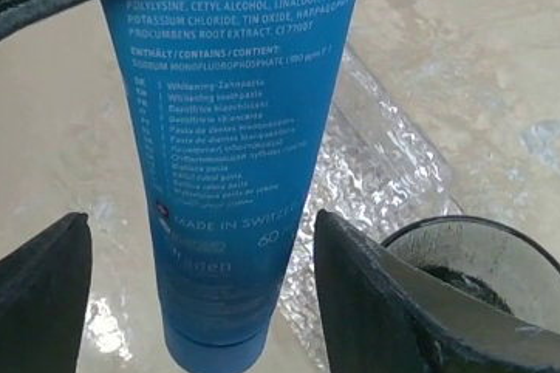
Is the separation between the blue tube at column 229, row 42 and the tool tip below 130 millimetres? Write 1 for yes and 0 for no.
1
